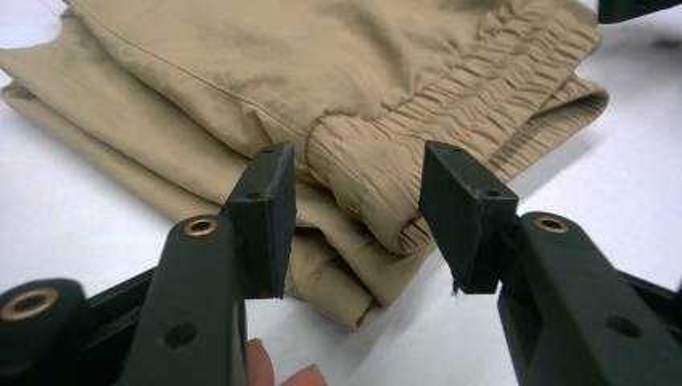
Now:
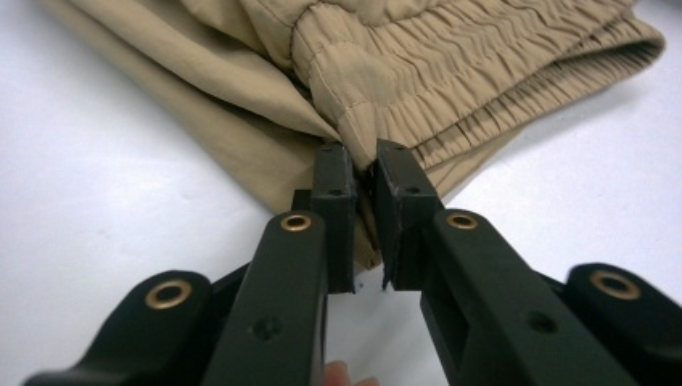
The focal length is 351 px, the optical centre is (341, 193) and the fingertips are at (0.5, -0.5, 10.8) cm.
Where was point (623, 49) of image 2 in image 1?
[577, 102]
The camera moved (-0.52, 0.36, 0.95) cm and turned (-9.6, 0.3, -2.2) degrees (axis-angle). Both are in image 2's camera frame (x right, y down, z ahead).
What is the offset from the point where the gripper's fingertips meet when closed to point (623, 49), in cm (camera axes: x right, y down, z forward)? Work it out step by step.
Same point in image 1: (577, 102)
Lens distortion: small
Without the rotation = (577, 102) rotated by (9.6, -0.3, 2.2) degrees = (593, 46)
Parallax in x = 593 - 623 = -30 px
Pixels from centre = 593 - 341 = 252 px
Depth = (focal length * move right - pixels from centre * move ahead) / parallax = (351 * (-0.52) - 252 * 0.95) / (-30) = (-182.52 - 239.4) / (-30) = -421.92 / (-30) = 14.1 cm
Right of the camera ~ 11.5 cm
Down from the camera ~ -5.9 cm
From the fingertips = (right, down, depth) - fingertips = (11.5, -5.9, 14.1) - (0.5, -0.5, 10.8) = (11.0, -5.4, 3.3) cm
Would closing now pinch that exact spot? no
